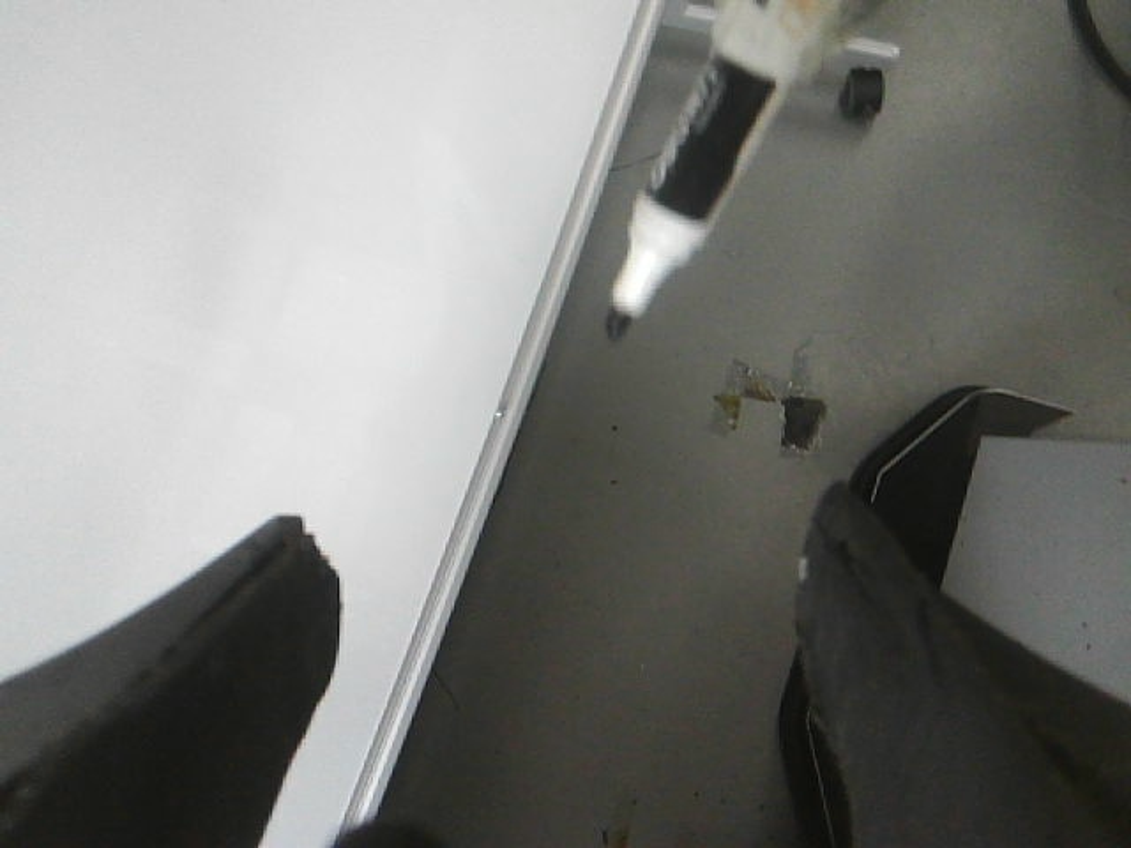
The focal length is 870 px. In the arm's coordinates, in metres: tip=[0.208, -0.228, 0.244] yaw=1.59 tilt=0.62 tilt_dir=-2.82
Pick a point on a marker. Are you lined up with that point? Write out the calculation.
Marker: at (707, 140)
Where the gripper would land, going straight down: (701, 603)
Error right in the image ≈ 0.020 m
Error up in the image ≈ 0.086 m
Image right, in the arm's axes = (cos(yaw), sin(yaw)) = (cos(1.59), sin(1.59)) = (-0.019, 1.000)
Image up, in the arm's axes = (-sin(yaw), cos(yaw)) = (-1.000, -0.019)
Move = error right × image right + error up × image up = 0.020 × (-0.019, 1.000) + 0.086 × (-1.000, -0.019) = (-0.086, 0.018) m
Goal = tip + move = (0.208, -0.228) + (-0.086, 0.018) = (0.122, -0.210) m
Length of the move = √((-0.086)² + 0.018²) = 0.088 m
Lined up (within 0.02 m)? 0.088 ≥ 0.02, so no
